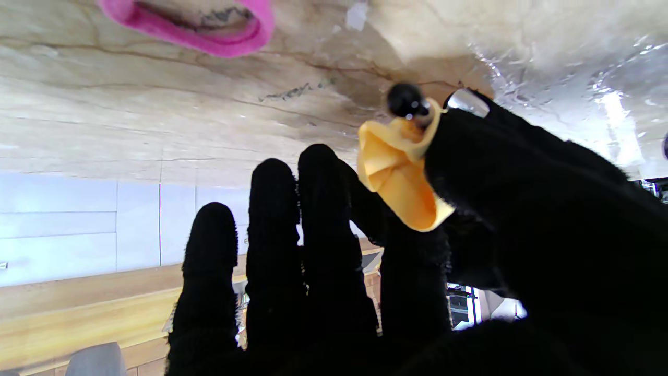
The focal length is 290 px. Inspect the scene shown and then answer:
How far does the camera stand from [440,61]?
0.119 m

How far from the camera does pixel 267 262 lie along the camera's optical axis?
0.098 m

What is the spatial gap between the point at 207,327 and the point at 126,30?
0.102 meters

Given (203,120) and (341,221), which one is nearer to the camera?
(341,221)

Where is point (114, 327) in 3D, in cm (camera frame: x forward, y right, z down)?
(34.0, -26.5, 16.8)

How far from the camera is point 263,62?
115 mm

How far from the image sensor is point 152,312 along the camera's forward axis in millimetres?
371

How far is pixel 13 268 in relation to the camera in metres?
0.290

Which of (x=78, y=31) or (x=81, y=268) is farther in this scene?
(x=81, y=268)

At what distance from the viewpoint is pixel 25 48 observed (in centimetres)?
9.9

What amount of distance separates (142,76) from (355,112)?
0.351ft

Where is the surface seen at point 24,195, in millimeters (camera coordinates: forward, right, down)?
(299, -331, 8)

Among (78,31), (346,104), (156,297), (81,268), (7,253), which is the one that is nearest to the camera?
(78,31)

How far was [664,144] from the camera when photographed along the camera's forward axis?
0.283 meters

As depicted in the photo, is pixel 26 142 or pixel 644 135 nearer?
pixel 26 142

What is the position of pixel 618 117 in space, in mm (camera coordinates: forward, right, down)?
(199, 203, -50)

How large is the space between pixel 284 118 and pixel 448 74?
95 millimetres

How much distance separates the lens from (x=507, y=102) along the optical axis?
165 mm

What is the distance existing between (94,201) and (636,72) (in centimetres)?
49.4

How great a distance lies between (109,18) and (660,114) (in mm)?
317

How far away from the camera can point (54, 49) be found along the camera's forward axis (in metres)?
0.101

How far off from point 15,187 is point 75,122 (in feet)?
0.735

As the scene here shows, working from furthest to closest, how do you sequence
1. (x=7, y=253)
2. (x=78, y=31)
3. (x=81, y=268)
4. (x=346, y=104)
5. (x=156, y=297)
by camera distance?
(x=156, y=297)
(x=81, y=268)
(x=7, y=253)
(x=346, y=104)
(x=78, y=31)
